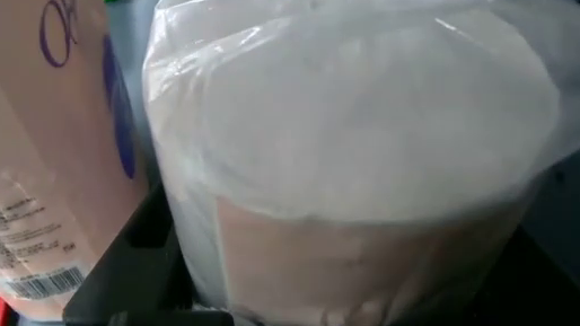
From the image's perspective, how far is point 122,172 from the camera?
16.8 cm

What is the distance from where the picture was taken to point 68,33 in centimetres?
12.3

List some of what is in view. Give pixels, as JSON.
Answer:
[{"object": "held pack", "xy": [361, 141]}]

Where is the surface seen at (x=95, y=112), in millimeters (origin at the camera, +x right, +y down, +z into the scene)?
(-76, -20, 143)

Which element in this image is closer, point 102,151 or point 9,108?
point 9,108

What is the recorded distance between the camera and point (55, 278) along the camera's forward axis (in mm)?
164

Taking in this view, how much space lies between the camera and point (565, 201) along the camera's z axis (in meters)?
0.207

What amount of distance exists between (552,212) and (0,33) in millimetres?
265

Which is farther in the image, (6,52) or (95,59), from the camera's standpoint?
(95,59)

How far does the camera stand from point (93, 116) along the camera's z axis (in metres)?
0.142

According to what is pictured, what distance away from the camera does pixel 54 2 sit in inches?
4.47

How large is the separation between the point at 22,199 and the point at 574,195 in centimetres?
26.0

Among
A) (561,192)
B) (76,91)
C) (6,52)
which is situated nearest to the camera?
(6,52)

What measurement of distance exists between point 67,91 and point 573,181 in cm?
24.6

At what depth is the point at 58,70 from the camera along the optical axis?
11.9 cm

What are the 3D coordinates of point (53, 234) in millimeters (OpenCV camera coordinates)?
(-95, 29, 147)

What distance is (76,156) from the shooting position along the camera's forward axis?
13.8cm

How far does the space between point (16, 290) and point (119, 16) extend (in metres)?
0.393
